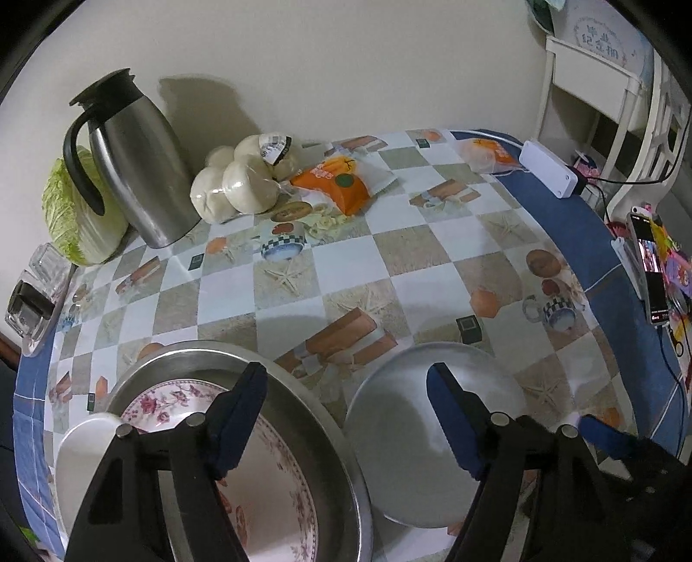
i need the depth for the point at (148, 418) 151 millimeters
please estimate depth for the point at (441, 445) 161 millimeters
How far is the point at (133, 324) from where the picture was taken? 251 millimeters
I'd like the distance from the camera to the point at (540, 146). 311 millimeters
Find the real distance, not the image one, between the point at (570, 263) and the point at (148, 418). 459 millimeters
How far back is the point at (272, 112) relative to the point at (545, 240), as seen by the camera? 89 millimeters
